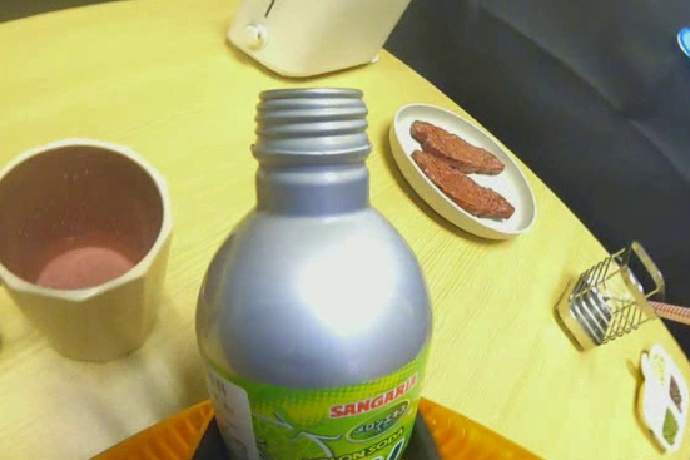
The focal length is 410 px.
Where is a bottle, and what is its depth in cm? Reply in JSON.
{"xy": [316, 317], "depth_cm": 8.2}
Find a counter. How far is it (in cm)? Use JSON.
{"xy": [107, 67], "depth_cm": 36.0}
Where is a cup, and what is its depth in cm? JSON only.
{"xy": [77, 248], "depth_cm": 19.5}
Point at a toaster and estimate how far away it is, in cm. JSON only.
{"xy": [318, 6], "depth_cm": 33.7}
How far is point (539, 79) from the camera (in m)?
0.514
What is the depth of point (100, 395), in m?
0.179
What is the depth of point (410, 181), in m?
0.358
